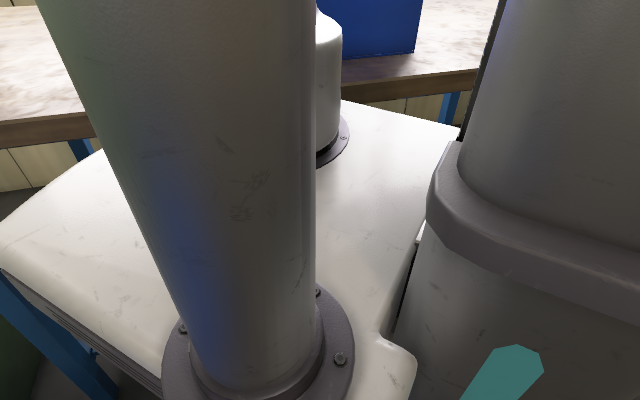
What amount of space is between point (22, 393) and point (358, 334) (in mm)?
1250

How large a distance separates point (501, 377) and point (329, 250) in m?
0.109

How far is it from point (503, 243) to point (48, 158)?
2073 mm

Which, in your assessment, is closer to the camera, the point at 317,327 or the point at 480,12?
the point at 317,327

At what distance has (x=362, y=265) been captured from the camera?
21.1cm

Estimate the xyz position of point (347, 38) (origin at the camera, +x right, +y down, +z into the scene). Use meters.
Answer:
(0.047, -0.278, 0.607)

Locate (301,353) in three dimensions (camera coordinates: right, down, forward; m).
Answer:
(-0.007, 0.060, 0.139)

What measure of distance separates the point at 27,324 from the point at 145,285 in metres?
0.748

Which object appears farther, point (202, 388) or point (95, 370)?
point (95, 370)

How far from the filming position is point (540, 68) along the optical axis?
9.8 cm

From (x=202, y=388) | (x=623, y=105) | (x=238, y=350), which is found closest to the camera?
(x=623, y=105)

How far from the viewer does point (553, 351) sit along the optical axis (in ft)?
0.437

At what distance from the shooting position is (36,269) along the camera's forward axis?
0.681 ft

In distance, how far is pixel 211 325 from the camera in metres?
0.107

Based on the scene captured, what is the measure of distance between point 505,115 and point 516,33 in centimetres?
2.4

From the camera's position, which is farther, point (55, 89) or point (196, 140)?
point (55, 89)

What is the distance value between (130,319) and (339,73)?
8.66 inches

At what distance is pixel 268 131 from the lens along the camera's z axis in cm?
7.0

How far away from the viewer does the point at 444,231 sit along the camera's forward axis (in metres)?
0.131

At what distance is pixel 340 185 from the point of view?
26.9 centimetres

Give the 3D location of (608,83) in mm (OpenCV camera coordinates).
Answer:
(74, -30, 90)

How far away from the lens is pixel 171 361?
15.9cm

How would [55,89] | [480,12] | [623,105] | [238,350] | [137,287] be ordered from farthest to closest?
1. [480,12]
2. [55,89]
3. [137,287]
4. [238,350]
5. [623,105]
